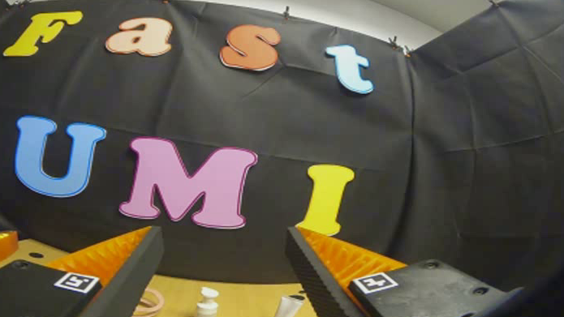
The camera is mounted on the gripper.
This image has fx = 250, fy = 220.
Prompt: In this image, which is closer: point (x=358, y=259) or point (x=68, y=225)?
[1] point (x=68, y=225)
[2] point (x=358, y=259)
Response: [2]

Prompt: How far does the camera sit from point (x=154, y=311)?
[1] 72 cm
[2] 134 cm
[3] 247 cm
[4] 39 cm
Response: [4]

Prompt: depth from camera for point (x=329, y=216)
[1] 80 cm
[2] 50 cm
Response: [1]

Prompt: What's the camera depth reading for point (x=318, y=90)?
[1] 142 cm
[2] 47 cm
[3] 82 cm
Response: [3]

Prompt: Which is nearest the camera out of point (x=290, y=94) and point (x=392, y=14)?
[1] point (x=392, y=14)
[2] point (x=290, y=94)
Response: [2]

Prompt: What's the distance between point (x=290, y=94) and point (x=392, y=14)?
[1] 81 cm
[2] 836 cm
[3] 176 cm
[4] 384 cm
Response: [3]

